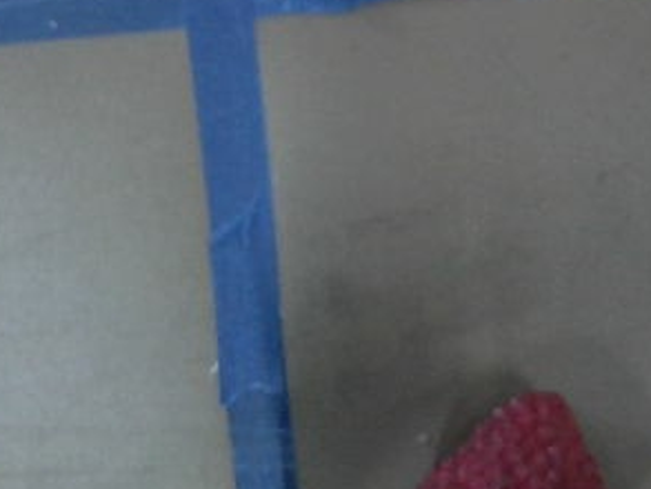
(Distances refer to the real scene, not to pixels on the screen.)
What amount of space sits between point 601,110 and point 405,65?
1.18 inches

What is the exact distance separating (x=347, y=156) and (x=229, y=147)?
18mm

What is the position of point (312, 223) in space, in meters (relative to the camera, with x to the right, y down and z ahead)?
(-0.002, -0.003, 0.157)

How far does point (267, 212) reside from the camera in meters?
0.157

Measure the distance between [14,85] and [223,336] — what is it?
0.049 meters

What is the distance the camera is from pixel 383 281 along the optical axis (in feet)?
0.521

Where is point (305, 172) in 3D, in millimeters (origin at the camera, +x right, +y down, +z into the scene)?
(-3, -11, 155)

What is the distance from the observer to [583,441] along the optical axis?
6.45 inches

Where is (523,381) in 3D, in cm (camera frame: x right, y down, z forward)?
(3.1, 2.1, 16.2)

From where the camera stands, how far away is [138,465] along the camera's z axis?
6.57 inches

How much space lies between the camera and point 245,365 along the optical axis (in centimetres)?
16.3

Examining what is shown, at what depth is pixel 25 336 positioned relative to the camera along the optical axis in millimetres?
163

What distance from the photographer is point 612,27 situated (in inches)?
5.87

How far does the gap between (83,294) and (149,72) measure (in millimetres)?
36

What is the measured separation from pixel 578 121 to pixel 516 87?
11 mm

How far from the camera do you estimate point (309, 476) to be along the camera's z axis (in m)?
0.167

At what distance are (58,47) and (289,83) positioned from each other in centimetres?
3.4

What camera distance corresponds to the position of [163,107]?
0.505 feet
